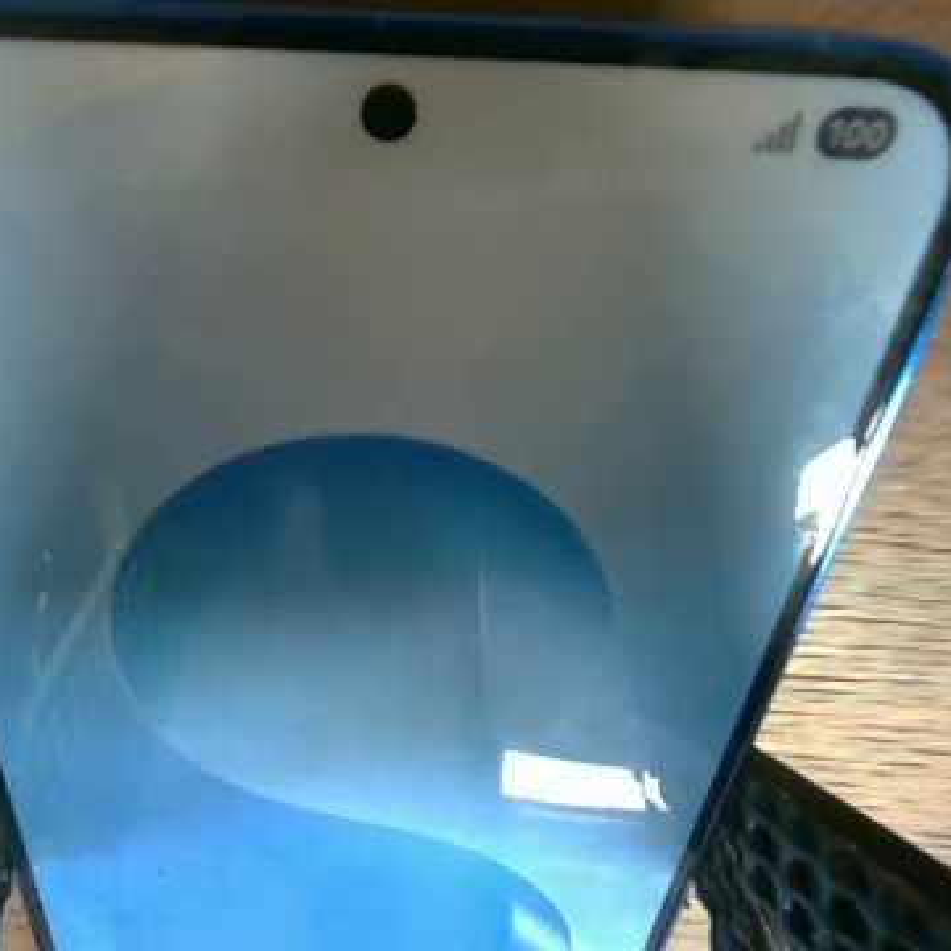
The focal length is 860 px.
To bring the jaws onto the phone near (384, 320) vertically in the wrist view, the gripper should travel 54 millimetres up.
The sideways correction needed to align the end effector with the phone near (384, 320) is 2 millimetres to the right.
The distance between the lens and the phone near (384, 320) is 67 millimetres.
